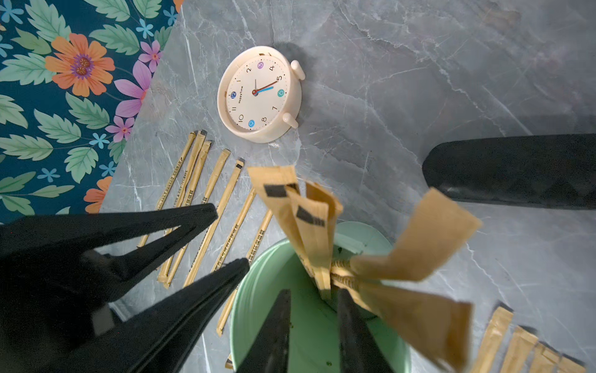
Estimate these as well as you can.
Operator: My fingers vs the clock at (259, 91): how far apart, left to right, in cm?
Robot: Left 7.1 cm.
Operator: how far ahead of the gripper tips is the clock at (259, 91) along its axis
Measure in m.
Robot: 0.258 m.
